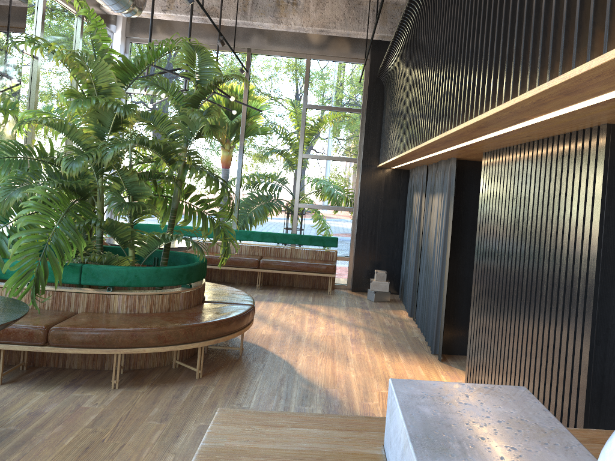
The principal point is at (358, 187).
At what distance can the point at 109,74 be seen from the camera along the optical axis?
4.88 meters

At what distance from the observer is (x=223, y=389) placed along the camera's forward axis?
13.6 feet

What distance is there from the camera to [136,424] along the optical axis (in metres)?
3.44

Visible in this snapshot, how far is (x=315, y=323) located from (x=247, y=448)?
5.33m

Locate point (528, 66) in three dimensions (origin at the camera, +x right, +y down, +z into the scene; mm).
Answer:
(687, -489, 2153)

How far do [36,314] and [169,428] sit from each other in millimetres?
1543

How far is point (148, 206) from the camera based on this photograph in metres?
4.73

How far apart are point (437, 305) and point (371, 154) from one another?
11.9 ft

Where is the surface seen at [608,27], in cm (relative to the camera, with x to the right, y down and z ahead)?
(72, -46, 154)

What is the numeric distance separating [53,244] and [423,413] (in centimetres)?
402

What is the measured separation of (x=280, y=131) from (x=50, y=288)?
16.1ft

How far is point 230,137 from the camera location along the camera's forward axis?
870cm

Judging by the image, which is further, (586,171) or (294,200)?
(294,200)

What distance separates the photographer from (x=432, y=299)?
5760mm

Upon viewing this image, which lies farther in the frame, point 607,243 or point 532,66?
point 607,243

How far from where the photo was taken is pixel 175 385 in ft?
13.6

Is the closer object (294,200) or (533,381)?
(533,381)

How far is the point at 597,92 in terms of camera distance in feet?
6.14

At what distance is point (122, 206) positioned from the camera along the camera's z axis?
4.37m

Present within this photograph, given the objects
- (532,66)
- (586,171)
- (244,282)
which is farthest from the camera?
(244,282)

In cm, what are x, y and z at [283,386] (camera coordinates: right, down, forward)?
(-60, 160, 429)

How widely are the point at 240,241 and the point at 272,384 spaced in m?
4.61

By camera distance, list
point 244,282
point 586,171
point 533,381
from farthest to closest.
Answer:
point 244,282
point 533,381
point 586,171
